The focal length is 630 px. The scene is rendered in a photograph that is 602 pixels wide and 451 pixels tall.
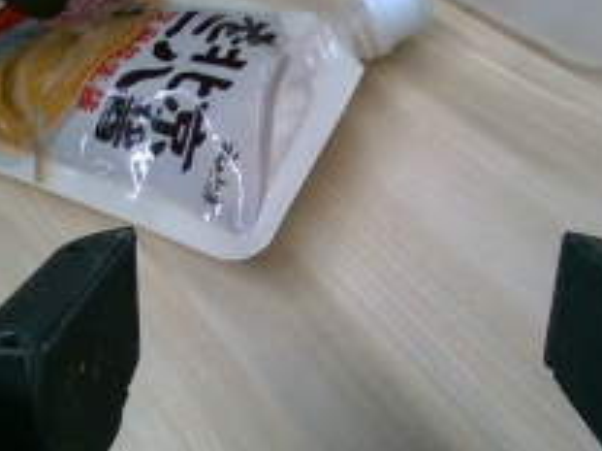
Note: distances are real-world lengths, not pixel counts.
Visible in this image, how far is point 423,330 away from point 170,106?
89 millimetres

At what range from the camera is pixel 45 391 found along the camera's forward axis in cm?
6.3

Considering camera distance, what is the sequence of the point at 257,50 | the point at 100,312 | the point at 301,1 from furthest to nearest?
the point at 301,1
the point at 257,50
the point at 100,312

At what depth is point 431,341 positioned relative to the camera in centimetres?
14.6

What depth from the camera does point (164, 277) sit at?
169 mm

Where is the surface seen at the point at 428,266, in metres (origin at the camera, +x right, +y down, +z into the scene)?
(0.031, 0.010, 0.155)

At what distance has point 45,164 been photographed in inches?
7.44

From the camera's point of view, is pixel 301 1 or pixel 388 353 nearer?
pixel 388 353

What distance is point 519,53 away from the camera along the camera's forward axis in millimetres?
183

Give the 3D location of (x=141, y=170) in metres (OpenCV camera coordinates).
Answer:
(-0.045, -0.015, 0.175)

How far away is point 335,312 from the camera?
15.4cm

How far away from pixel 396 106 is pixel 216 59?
0.174 ft

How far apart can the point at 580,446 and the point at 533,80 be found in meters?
0.098

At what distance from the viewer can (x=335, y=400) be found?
0.470 feet

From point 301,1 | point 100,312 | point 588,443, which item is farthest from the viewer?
point 301,1

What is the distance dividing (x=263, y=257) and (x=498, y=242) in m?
0.059

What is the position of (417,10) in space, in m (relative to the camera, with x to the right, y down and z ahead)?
(0.033, -0.062, 0.181)

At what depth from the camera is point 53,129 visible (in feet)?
0.615

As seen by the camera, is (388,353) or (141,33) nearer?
(388,353)

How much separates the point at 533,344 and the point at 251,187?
77 mm

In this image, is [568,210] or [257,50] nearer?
[568,210]

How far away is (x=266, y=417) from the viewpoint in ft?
0.473
